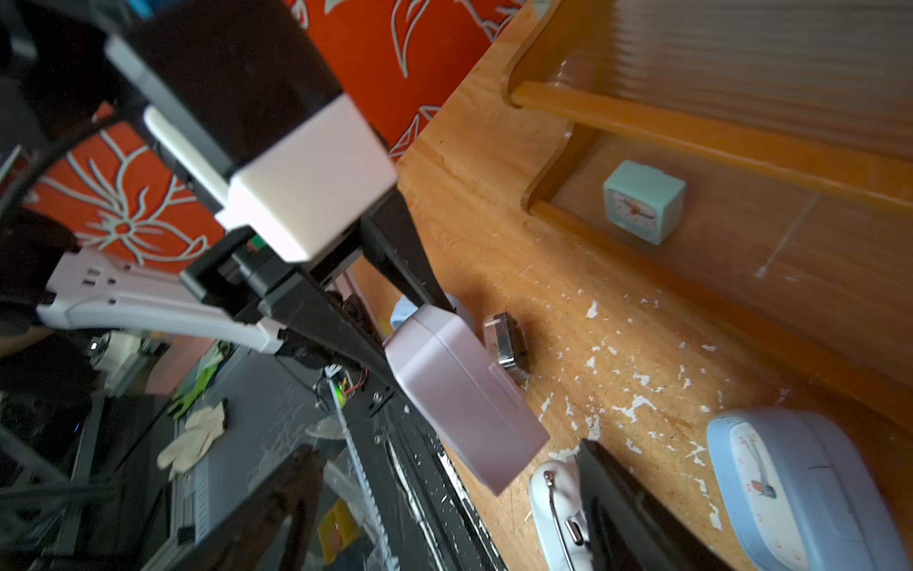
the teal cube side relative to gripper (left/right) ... right
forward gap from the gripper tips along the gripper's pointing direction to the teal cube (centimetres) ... 22
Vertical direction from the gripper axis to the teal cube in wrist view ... up
